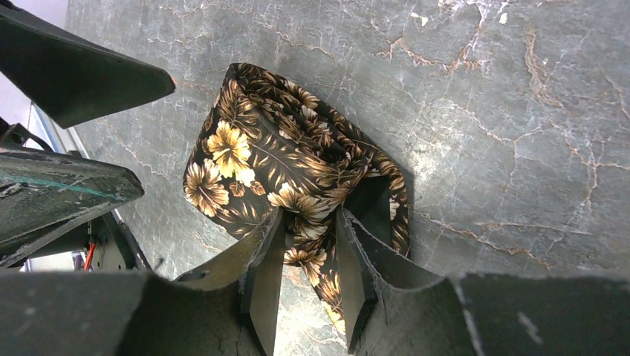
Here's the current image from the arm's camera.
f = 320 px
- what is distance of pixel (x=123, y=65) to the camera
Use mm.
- Its depth is about 175 millimeters.
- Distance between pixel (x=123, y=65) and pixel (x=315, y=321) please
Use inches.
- Close to 7.1 inches.
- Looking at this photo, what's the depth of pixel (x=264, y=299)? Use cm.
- Roughly 9.2 centimeters.
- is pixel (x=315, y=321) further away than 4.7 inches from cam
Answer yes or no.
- Yes.
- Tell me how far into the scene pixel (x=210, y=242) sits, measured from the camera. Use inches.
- Around 9.7 inches.
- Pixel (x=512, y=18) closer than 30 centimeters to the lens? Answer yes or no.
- Yes.
